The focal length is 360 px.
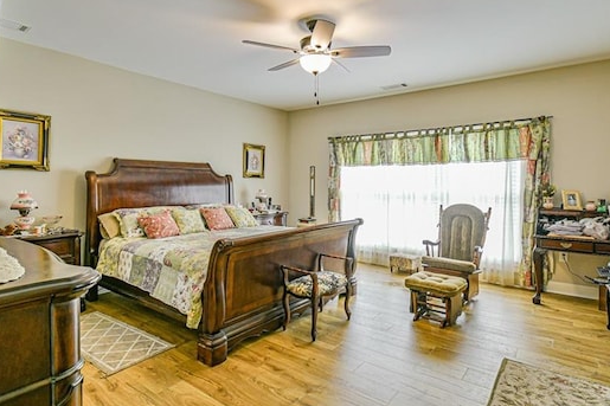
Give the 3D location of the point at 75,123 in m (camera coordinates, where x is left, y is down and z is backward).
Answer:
(2.67, -0.93, -4.12)

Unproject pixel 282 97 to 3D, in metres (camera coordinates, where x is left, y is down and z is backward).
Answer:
(0.38, -1.79, -5.95)

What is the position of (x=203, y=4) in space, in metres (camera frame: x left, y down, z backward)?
(0.82, -1.61, -2.81)

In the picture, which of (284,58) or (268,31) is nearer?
(268,31)

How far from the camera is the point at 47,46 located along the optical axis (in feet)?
12.4

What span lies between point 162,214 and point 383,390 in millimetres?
3083

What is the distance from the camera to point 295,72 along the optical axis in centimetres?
460

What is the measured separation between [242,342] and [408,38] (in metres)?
3.25

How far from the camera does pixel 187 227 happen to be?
14.5ft

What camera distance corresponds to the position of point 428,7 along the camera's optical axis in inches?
112

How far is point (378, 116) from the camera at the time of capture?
5885 millimetres

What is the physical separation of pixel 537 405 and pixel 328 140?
493 cm

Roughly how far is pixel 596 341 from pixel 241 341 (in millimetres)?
3056

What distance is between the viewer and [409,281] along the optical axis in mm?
3614

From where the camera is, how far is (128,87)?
4.57m

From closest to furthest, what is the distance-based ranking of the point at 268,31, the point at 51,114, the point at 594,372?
the point at 594,372
the point at 268,31
the point at 51,114

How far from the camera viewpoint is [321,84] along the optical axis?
5.16 m

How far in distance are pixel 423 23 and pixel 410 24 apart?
113mm

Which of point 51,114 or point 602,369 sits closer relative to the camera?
point 602,369

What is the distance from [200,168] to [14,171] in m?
2.21

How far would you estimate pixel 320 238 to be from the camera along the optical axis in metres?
3.83

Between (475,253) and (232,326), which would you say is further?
(475,253)

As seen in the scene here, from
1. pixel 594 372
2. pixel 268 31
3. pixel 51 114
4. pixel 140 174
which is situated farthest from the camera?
pixel 140 174
